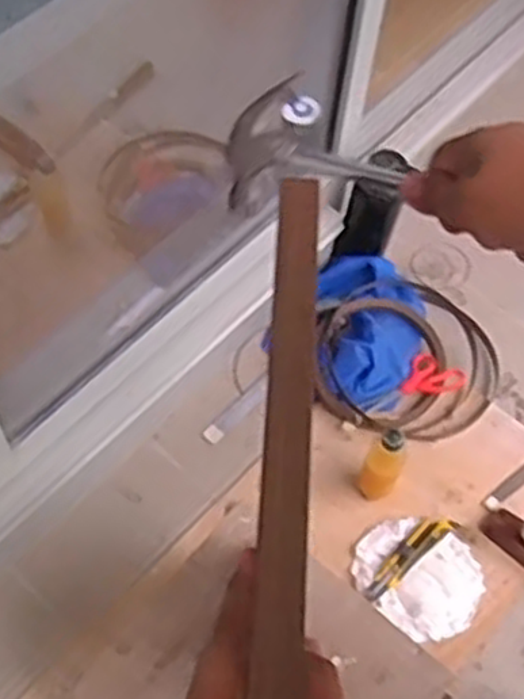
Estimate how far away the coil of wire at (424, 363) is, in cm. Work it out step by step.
Edges: (317, 360), (499, 360)
Real size ≈ 30.4 cm
Size in the image = 499 − 317 = 182 px
Focal length ≈ 900 px
Depth = focal length × real size / size in the image = 900 × 30.4 / 182 = 150.3 cm
